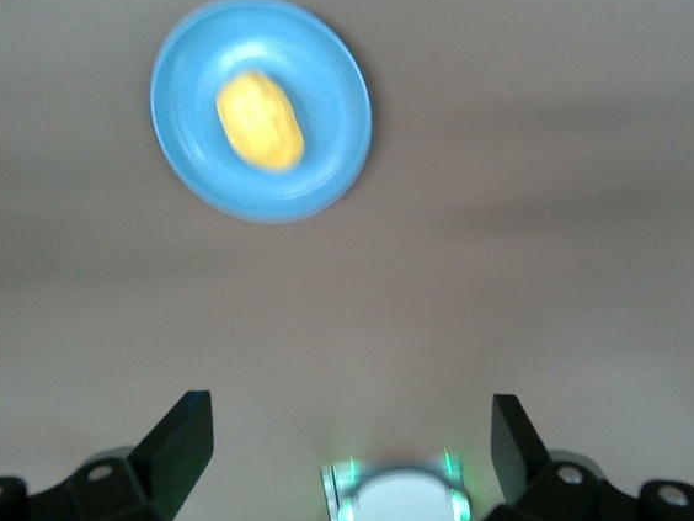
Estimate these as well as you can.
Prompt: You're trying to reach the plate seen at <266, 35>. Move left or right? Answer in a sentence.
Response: To line up with the plate seen at <266, 35>, the gripper must shift left.

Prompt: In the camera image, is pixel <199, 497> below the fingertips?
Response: Yes.

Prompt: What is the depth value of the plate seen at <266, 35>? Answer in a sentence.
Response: The distance between the camera and the plate seen at <266, 35> comes out to 41.9 cm.

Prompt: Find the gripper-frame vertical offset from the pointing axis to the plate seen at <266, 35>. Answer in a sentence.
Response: In end-effector coordinates, the vertical delta from the gripper's pointing axis to the plate seen at <266, 35> is 20.2 cm up.

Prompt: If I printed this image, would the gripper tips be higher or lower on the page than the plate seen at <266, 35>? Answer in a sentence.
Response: The gripper tips are lower in the image.

